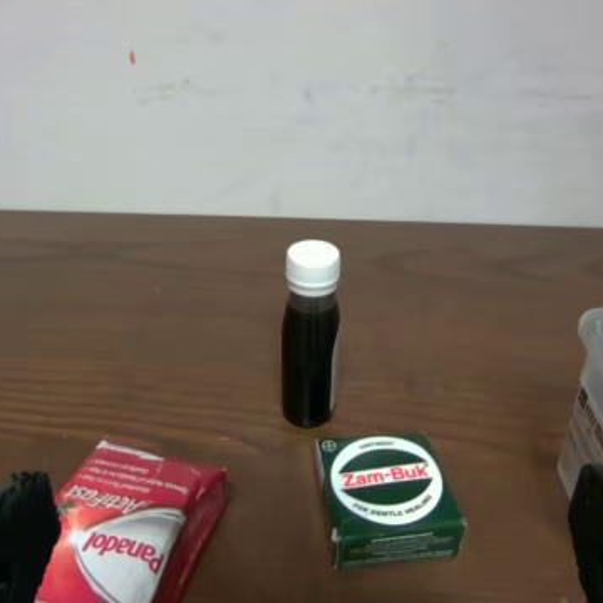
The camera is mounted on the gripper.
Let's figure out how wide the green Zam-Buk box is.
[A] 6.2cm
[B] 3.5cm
[A] 6.2cm
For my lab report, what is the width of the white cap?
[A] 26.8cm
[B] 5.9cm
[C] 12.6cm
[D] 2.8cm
[D] 2.8cm
